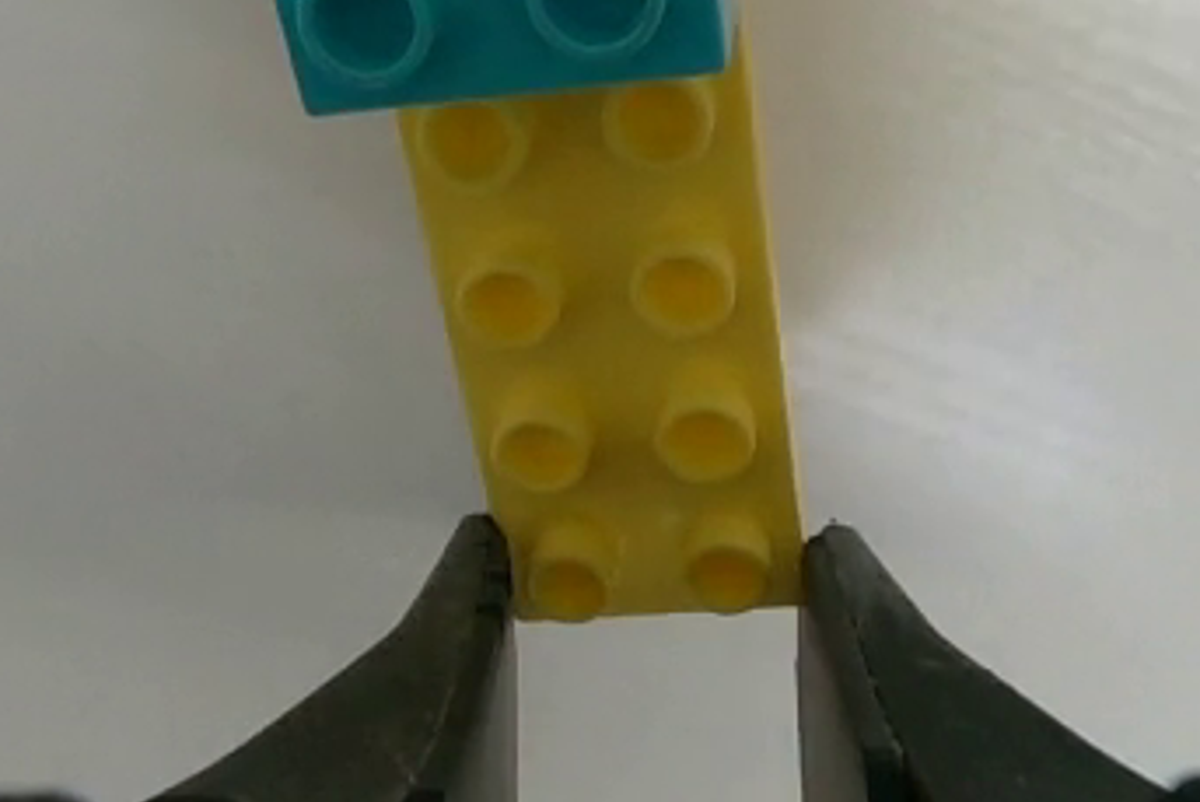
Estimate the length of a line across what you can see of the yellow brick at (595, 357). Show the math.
Physical span ≈ 2.9 cm
Opposite edges: (464, 381), (773, 325)
Apparent span = √((773 - 464)² + (381 - 325)²) = 314 px
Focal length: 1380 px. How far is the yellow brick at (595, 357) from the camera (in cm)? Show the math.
Distance from the camera = focal length × physical span / apparent span = 1380 × 2.9 / 314 = 12.7 cm
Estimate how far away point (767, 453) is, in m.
0.131
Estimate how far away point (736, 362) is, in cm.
12.6
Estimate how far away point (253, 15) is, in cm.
15.8
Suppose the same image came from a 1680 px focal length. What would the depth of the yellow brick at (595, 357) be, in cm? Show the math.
Distance from the camera = focal length × physical span / apparent span = 1680 × 2.9 / 314 = 15.5 cm
